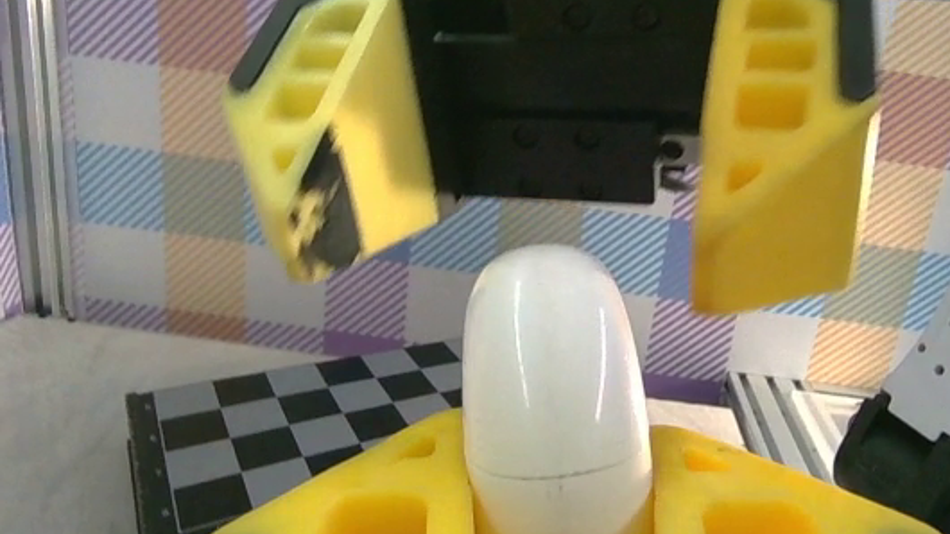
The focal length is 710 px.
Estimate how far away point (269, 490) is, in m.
0.45
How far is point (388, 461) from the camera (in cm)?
7.5
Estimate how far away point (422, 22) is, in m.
0.16
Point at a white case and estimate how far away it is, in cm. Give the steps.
Pixel: (556, 414)
Edge pixels: (465, 443), (648, 433)
Size in the image = √((648 − 465)² + (443 − 433)²) = 183 px
Physical size ≈ 1.9 cm
Distance = focal length × physical size / size in the image = 710 × 1.9 / 183 = 7.4 cm
